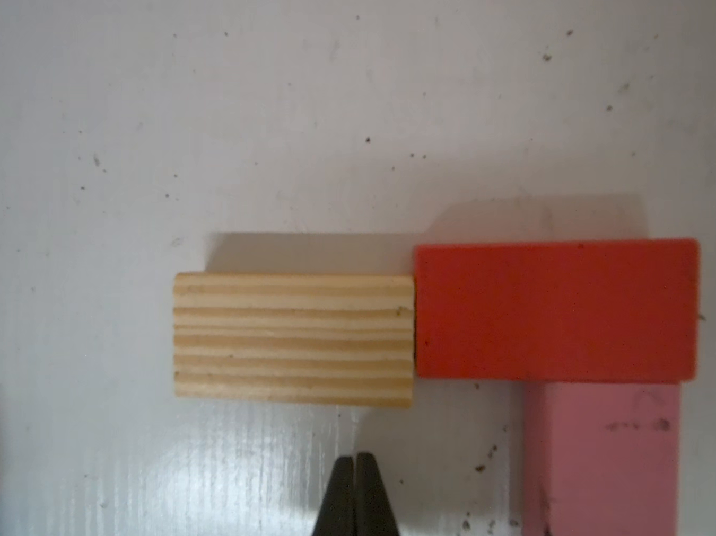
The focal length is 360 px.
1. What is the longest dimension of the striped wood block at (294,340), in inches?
2.5
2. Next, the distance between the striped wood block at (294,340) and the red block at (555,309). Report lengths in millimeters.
65
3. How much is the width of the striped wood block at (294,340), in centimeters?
3.1
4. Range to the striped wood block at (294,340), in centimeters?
9.3
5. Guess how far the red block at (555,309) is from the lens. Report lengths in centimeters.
8.6
